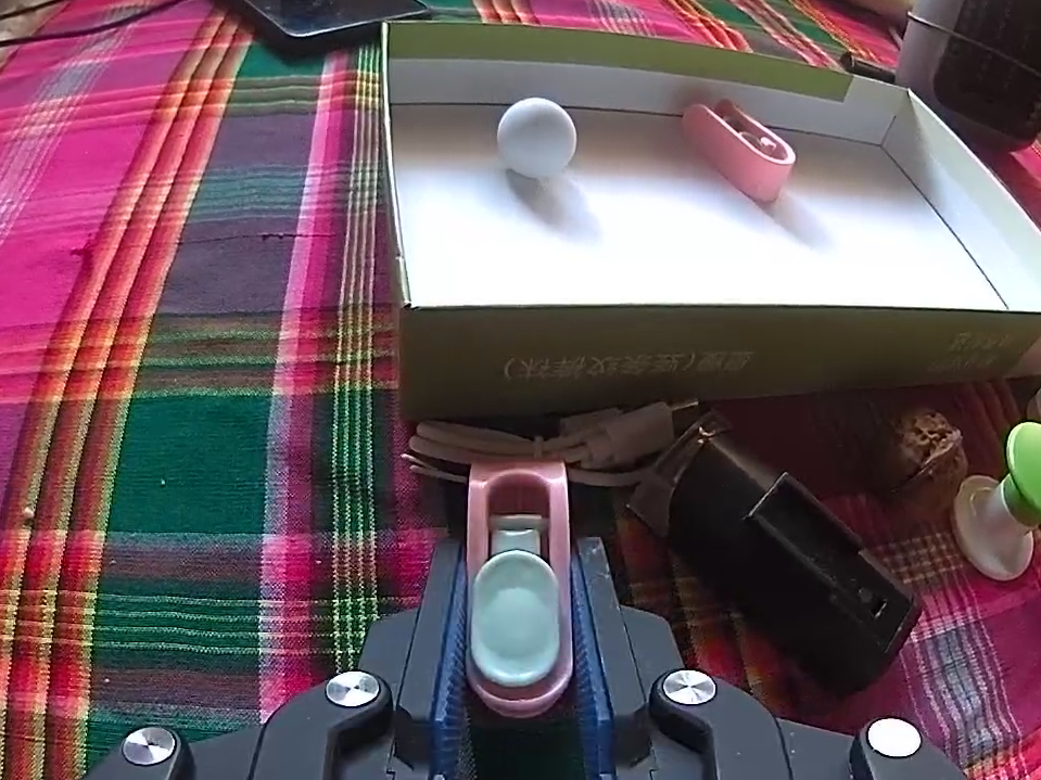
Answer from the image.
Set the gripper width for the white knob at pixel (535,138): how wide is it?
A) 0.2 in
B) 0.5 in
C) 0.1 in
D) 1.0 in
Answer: D
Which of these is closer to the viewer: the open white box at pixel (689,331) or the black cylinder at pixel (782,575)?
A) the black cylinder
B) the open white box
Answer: A
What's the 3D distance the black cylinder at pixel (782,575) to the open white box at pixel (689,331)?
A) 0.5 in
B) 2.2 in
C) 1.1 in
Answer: B
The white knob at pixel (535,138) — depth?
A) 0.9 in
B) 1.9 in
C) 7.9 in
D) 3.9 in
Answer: C
